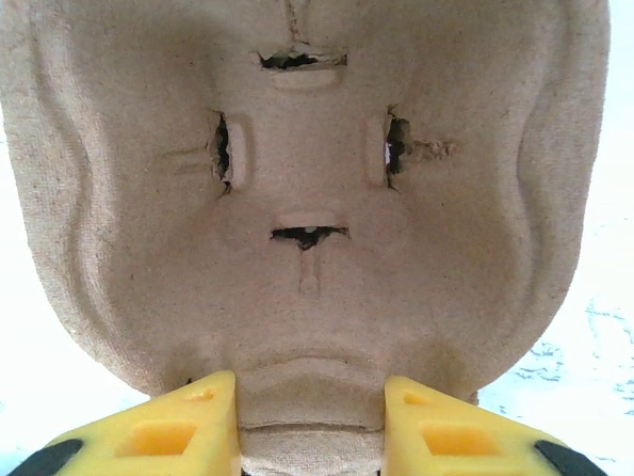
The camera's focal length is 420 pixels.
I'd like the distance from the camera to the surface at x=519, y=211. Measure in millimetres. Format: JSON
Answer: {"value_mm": 79}
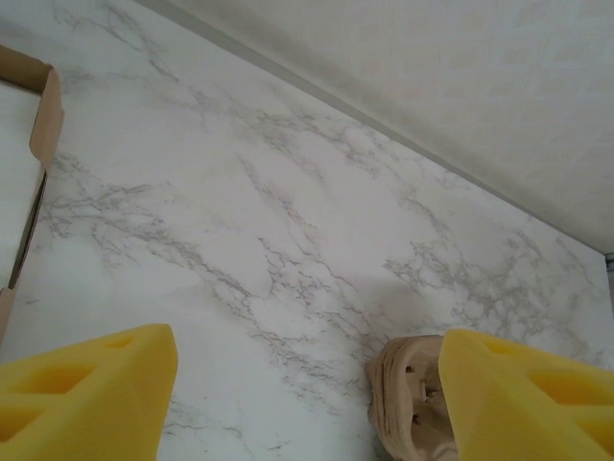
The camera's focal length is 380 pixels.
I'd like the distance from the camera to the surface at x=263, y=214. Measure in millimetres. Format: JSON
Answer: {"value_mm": 362}
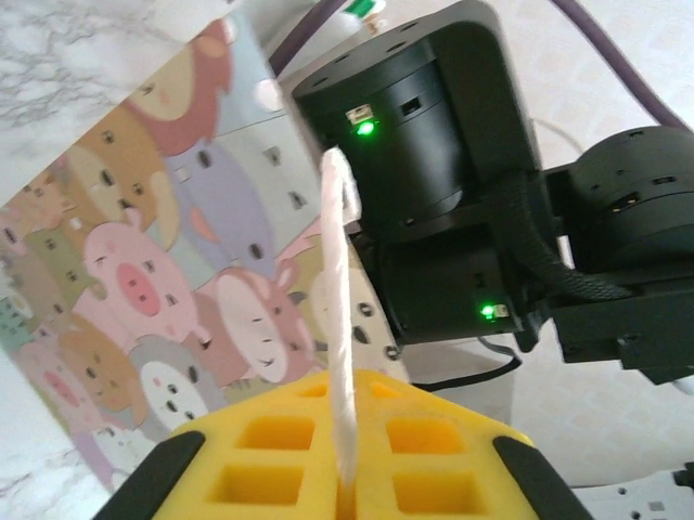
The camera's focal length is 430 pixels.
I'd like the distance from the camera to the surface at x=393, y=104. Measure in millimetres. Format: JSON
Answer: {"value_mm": 125}
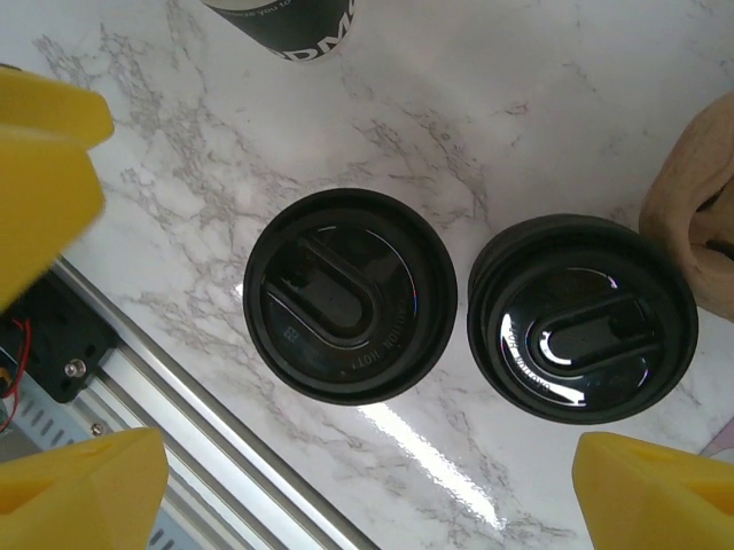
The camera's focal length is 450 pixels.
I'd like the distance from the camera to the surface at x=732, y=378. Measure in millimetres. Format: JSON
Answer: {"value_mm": 257}
